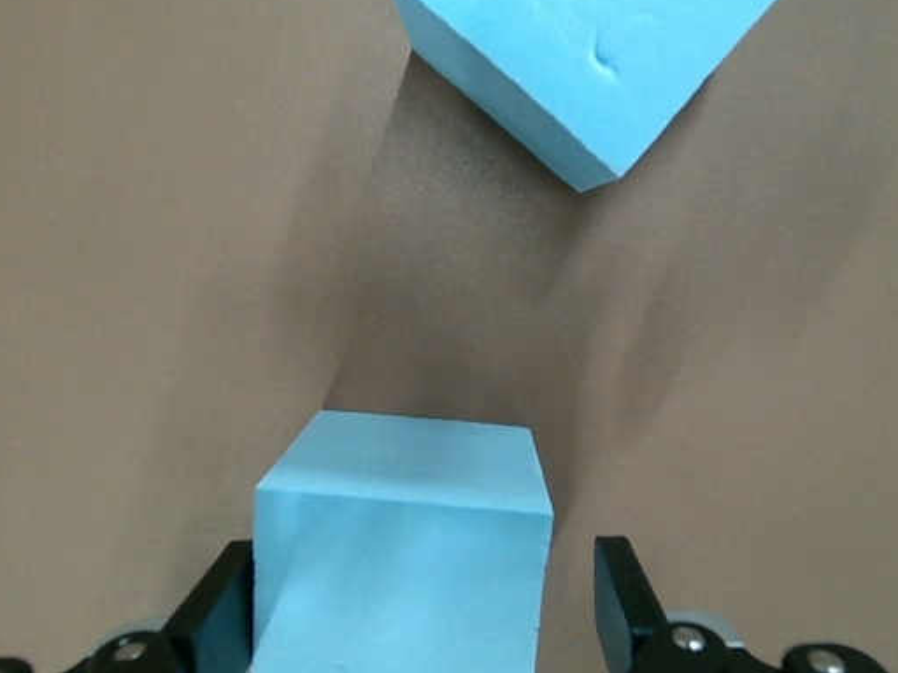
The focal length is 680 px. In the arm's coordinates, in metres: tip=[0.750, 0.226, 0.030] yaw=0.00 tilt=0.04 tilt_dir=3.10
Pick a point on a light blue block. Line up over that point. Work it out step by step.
Light blue block: at (395, 580)
Spot straight below the gripper: (429, 559)
Offset right in the image: about -0.004 m
Offset up in the image: about 0.010 m (measured in the arm's xy plane; from this camera angle, the point appears below the landing spot)
Image right, in the arm's axes = (cos(yaw), sin(yaw)) = (cos(0.00), sin(0.00)) = (1.000, 0.000)
Image up, in the arm's axes = (-sin(yaw), cos(yaw)) = (0.000, 1.000)
Move = offset right * image right + offset up * image up = -0.004 * (1.000, 0.000) + 0.010 * (0.000, 1.000) = (-0.004, 0.010) m
New position = tip + move = (0.750, 0.226) + (-0.004, 0.010) = (0.746, 0.236) m
Distance to move = sqrt((-0.004)^2 + 0.010^2) = 0.011 m
Lined up to begin with (within 0.02 m)? 0.011 < 0.02, so yes
